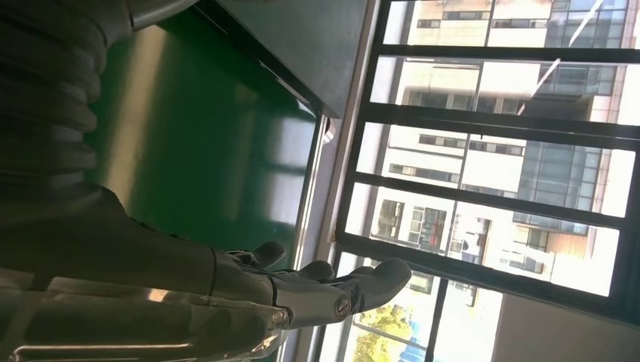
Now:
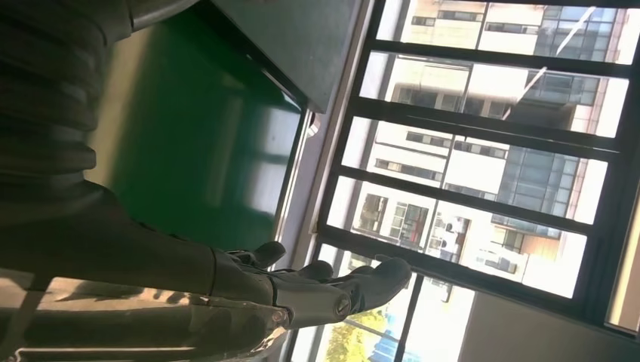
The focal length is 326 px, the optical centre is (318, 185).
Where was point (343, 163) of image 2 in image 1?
[358, 169]
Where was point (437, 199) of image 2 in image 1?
[455, 201]
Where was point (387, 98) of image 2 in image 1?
[398, 102]
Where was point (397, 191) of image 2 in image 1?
[413, 194]
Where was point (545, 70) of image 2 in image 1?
[558, 62]
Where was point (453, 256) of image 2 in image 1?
[476, 258]
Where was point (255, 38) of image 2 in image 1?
[268, 45]
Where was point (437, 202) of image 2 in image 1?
[455, 204]
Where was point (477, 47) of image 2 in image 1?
[486, 44]
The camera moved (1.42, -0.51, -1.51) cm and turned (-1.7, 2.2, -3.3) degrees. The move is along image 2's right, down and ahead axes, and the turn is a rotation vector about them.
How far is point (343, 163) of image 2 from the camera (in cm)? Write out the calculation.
Same point in image 1: (358, 169)
Lens distortion: small
Corrected for the turn = (358, 169) rotated by (1.7, -2.2, 3.3) degrees = (347, 161)
Shift in x = 347 - 343 = 4 px, too small to triangulate
Estimated depth ~ 292.4 cm
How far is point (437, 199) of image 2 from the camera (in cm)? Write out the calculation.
Same point in image 1: (455, 201)
Lens distortion: small
Corrected for the turn = (455, 201) rotated by (1.7, -2.2, 3.3) degrees = (439, 199)
Shift in x = 439 - 437 = 2 px, too small to triangulate
Estimated depth ~ 259.9 cm
